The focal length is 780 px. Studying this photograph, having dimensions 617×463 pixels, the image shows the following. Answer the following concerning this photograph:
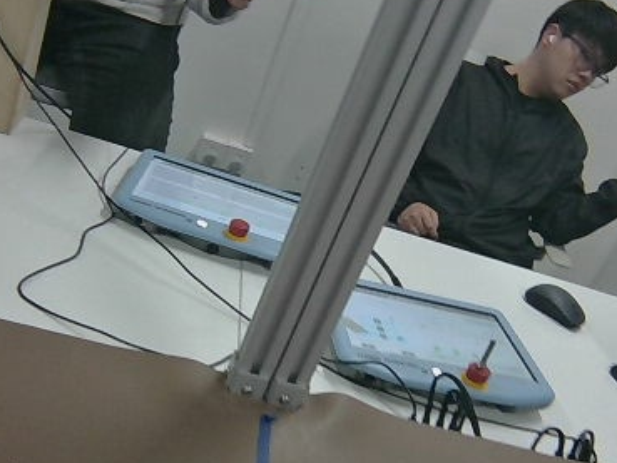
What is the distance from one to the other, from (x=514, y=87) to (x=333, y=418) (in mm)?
1491

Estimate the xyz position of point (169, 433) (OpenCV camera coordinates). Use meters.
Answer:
(-0.102, 0.149, 0.563)

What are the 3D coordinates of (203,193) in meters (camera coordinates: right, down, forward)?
(-0.155, -0.056, 1.147)

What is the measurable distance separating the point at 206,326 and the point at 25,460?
16.20 inches

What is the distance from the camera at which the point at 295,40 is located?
2.439 meters

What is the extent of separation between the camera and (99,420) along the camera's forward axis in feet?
1.805

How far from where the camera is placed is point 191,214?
1073mm

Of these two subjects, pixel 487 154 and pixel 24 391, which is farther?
pixel 487 154

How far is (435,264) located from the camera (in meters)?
1.290

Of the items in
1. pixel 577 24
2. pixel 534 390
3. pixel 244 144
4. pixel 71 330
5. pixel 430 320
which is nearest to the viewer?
pixel 71 330

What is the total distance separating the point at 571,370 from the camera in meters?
1.110

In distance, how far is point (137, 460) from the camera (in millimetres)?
529

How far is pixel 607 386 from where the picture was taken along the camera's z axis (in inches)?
43.67

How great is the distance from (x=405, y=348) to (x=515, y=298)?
39.7cm

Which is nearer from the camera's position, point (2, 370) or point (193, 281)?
point (2, 370)

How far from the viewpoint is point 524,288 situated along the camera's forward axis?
1.340 m

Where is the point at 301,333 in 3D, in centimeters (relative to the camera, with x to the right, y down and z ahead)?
(-0.5, 8.0, 60.3)

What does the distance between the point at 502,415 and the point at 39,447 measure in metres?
0.602

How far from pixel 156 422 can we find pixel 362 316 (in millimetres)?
454

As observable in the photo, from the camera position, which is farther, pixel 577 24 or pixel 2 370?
pixel 577 24

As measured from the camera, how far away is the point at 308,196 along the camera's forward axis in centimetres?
56.1

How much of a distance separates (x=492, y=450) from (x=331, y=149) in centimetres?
32.8

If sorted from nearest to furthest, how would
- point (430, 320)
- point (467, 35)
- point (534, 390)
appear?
point (467, 35)
point (534, 390)
point (430, 320)
